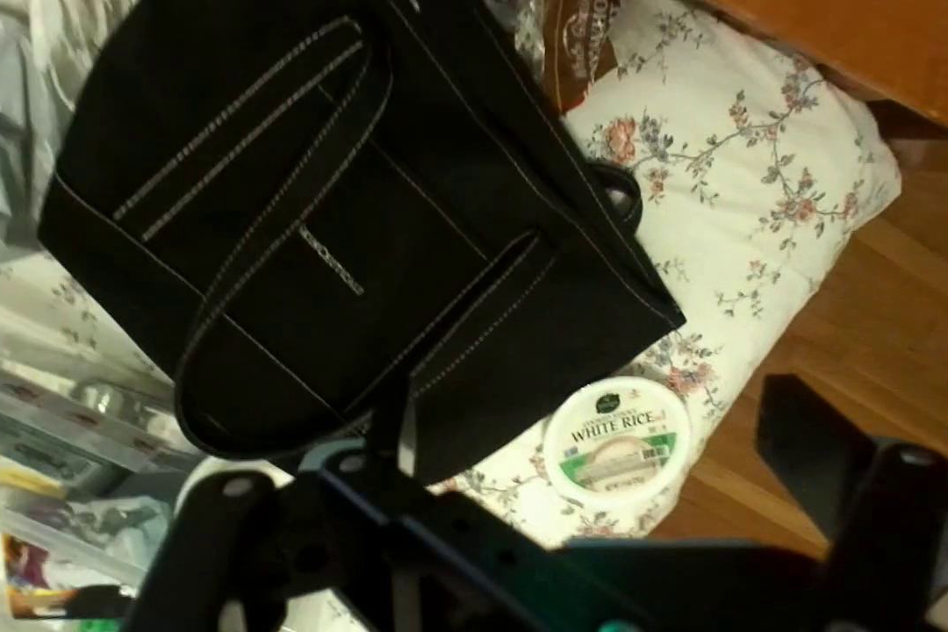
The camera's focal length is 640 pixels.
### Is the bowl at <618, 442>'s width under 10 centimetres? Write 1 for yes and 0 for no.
0

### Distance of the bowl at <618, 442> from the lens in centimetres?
approximately 59.6 centimetres

